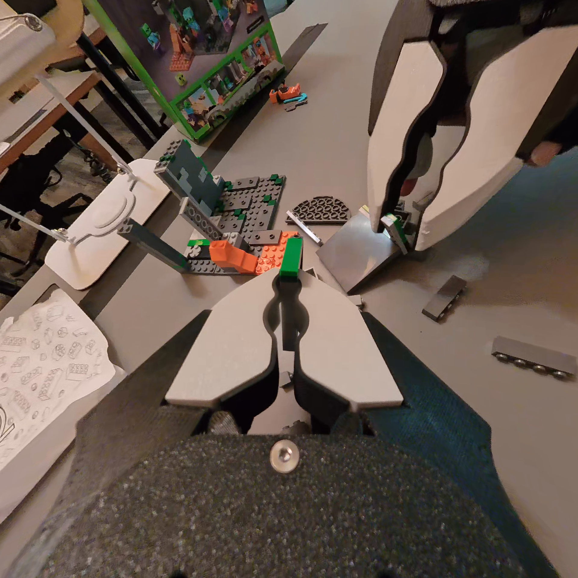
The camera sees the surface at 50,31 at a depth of 24.4cm.
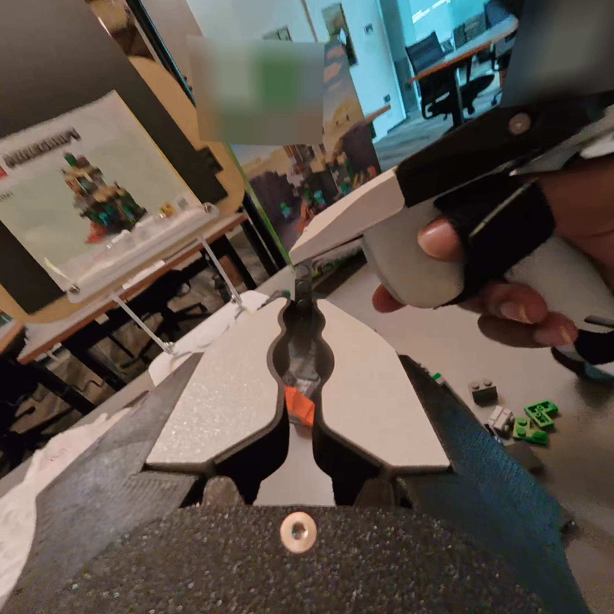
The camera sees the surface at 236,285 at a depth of 281.2cm.
